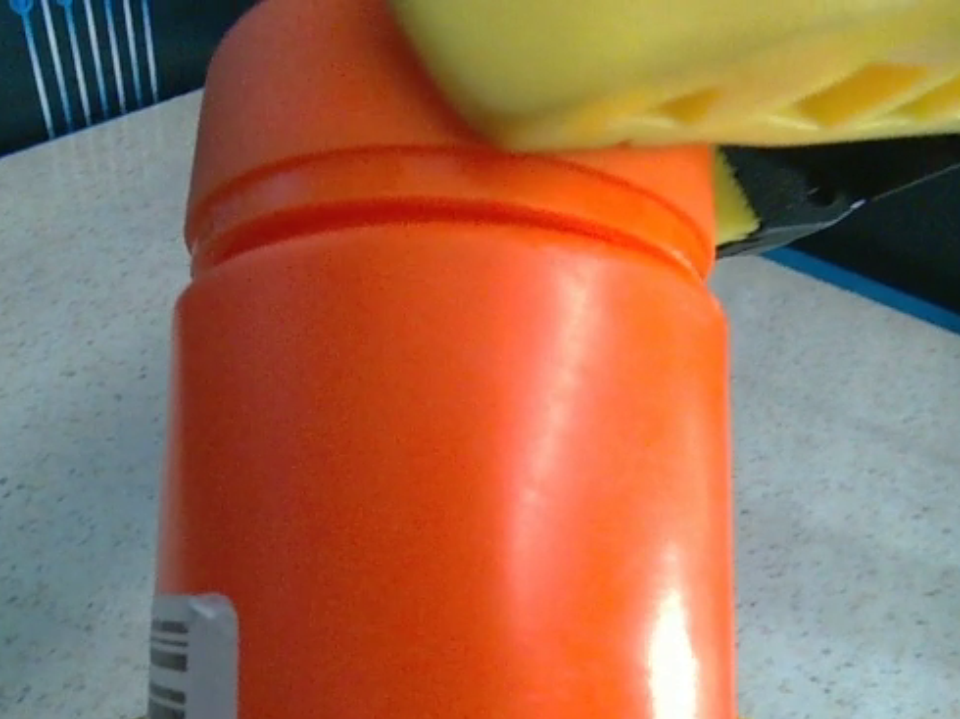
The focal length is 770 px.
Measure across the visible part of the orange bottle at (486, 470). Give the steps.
Physical size ≈ 4.9 cm
Edge pixels: (167, 470), (727, 470)
Size in pixels = 727 - 167 = 560 px
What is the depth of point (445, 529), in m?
0.055
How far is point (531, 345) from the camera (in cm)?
5.7
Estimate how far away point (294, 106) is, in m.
0.062
